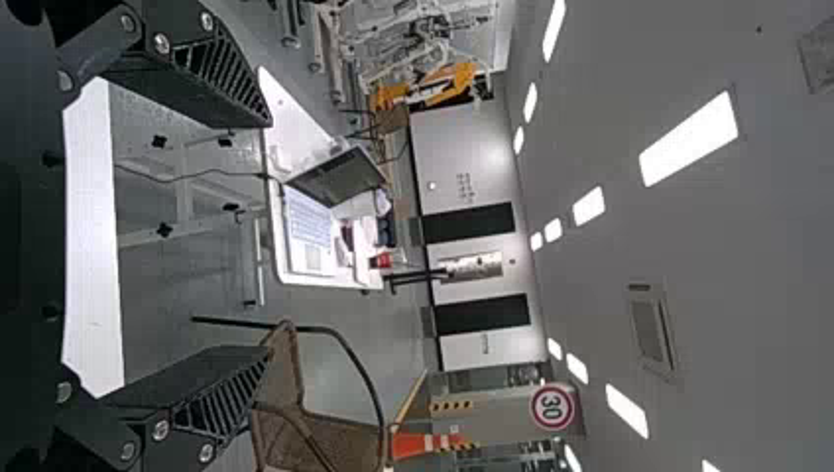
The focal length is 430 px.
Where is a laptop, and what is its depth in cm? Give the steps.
Pixel: (307, 219)
Endpoints: (307, 198), (311, 274)
Apparent span = √((311 − 307)² + (274 − 198)²) = 76 px
Real span ≈ 23.5 cm
Distance from the camera = focal length × real span ÷ apparent span = 430 × 23.5 ÷ 76 = 133.0 cm
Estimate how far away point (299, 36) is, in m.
3.66
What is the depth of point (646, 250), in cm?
386.6
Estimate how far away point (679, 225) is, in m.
3.22
